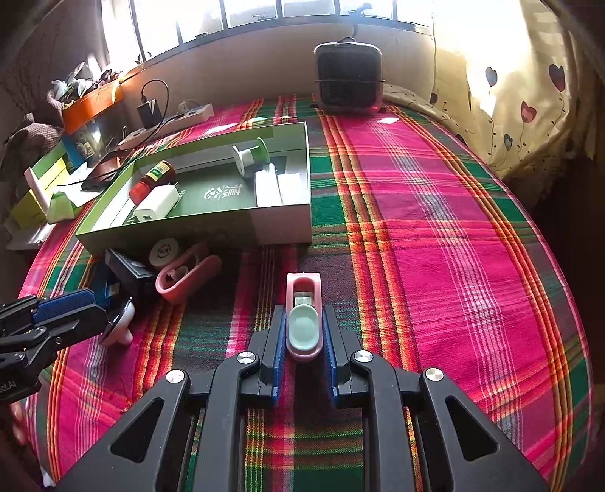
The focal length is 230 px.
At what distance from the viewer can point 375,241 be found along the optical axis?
0.526ft

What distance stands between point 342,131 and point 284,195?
0.539 ft

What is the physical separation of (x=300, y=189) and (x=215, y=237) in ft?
0.292

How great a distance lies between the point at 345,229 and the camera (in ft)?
0.558

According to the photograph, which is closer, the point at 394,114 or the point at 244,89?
the point at 394,114

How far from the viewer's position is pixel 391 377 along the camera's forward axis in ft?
0.219

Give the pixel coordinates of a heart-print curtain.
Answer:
[510, 94]

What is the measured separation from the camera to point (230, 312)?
5.38 inches

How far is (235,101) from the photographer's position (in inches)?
19.56

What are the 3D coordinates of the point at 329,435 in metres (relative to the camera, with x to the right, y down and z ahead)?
(0.014, 0.088, 0.087)

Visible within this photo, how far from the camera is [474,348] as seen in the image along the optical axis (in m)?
0.102

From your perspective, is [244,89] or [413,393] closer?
[413,393]

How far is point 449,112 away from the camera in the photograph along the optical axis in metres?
0.416

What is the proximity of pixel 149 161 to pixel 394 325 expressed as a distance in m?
0.333

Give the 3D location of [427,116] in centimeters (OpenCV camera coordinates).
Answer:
(24.7, -26.9, 34.9)

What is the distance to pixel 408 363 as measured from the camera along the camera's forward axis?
105mm

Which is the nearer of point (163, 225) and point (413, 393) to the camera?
point (413, 393)

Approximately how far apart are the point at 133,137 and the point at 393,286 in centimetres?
60.9
